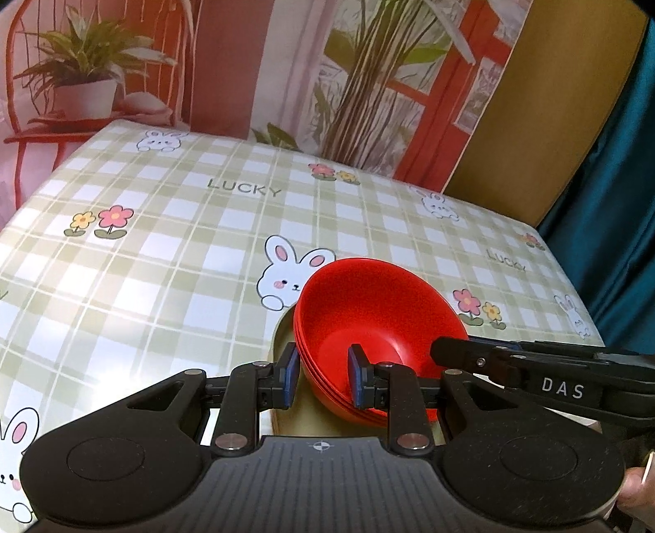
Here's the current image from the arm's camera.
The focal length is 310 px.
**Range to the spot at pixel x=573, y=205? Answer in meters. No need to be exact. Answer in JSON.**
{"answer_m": 0.54}

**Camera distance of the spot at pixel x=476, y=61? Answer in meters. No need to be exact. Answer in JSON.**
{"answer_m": 0.39}

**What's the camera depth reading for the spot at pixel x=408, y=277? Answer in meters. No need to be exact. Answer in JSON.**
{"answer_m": 0.21}

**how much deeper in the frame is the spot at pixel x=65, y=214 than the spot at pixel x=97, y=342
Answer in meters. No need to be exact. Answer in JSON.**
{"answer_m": 0.07}

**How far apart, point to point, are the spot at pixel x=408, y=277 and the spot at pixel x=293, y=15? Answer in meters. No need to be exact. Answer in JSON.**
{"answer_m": 0.42}

